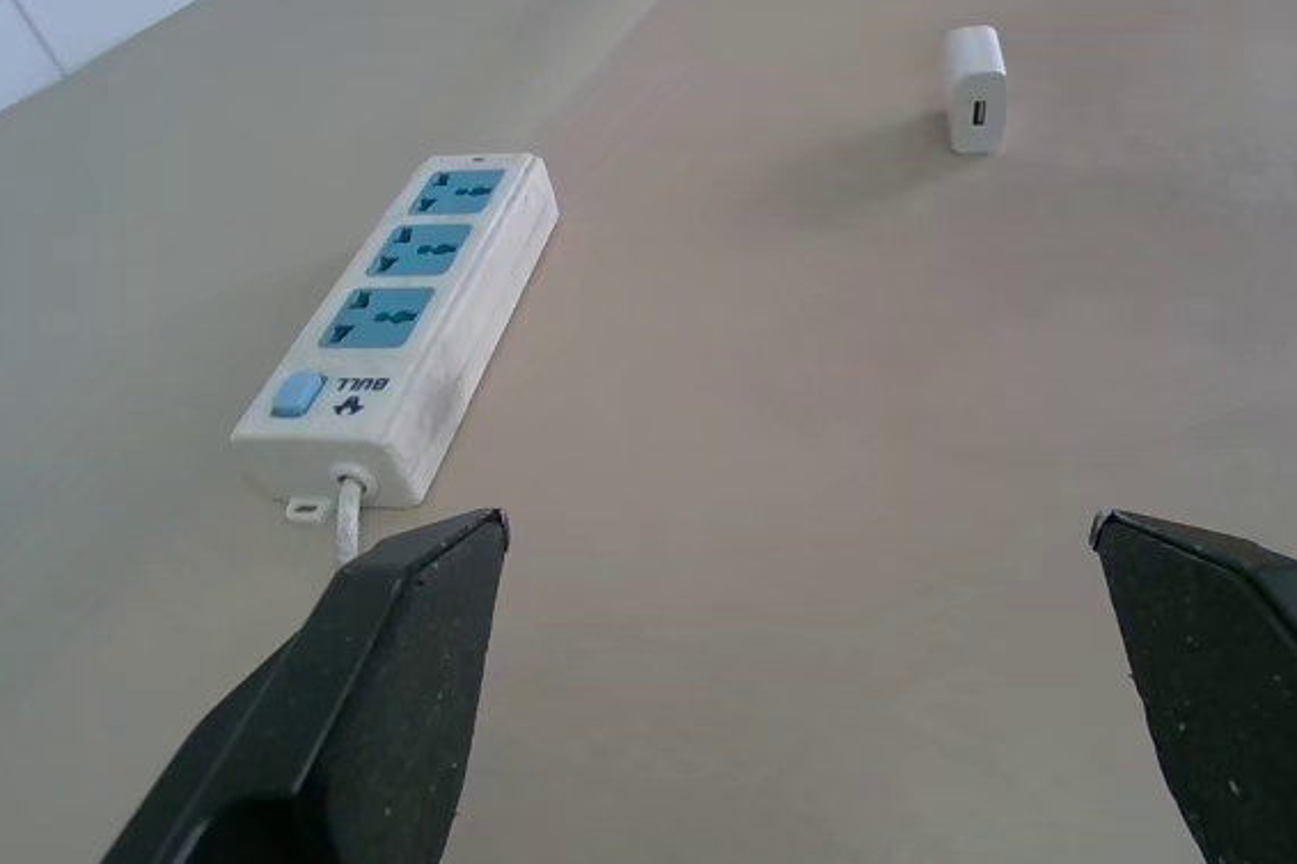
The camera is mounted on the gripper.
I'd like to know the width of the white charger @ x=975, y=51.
2.4 centimetres
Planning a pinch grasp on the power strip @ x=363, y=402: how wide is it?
6.4 centimetres
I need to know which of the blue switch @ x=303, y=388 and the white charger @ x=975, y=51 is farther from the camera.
The white charger
